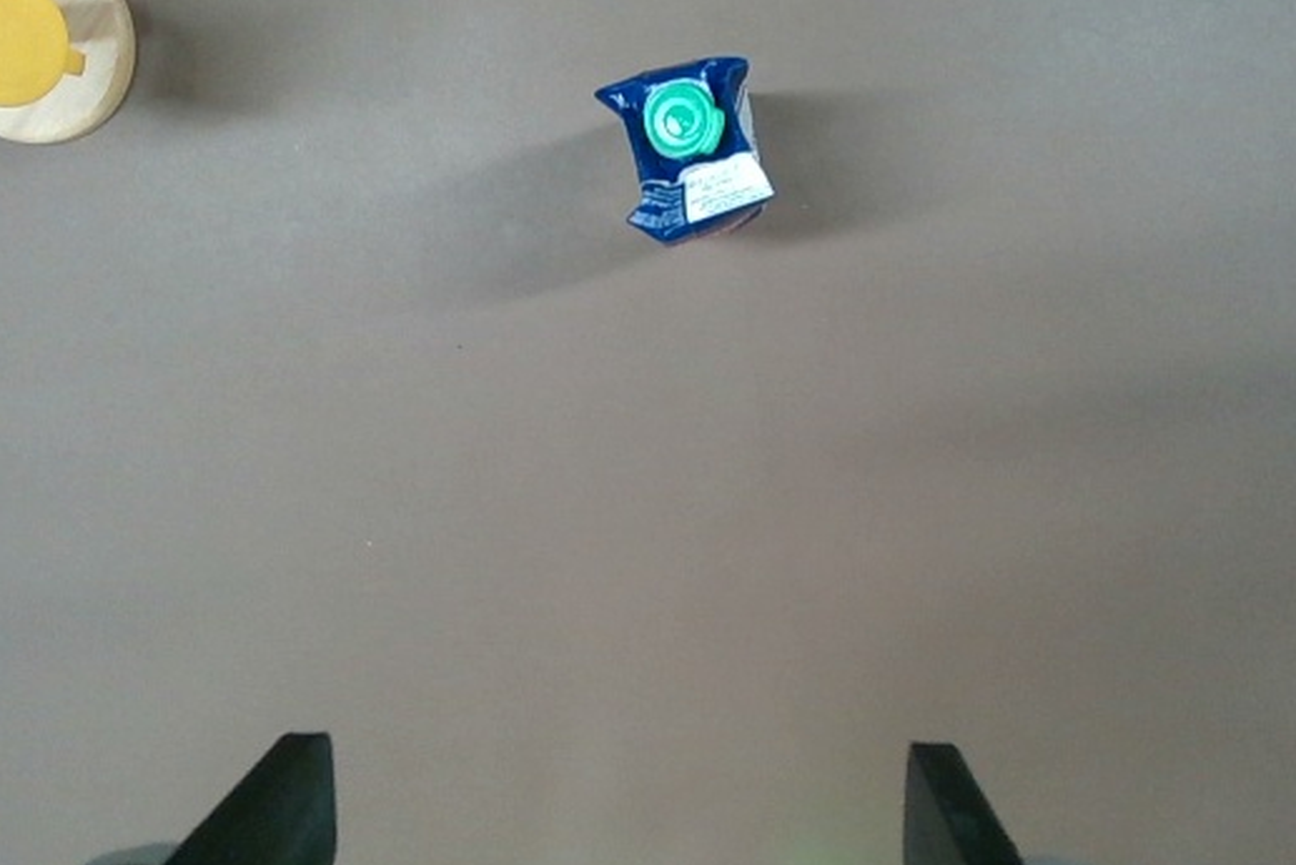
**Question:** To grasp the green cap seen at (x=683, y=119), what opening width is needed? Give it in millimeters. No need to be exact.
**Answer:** Approx. 33 mm.

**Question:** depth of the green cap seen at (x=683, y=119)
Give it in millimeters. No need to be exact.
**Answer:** Approx. 421 mm.

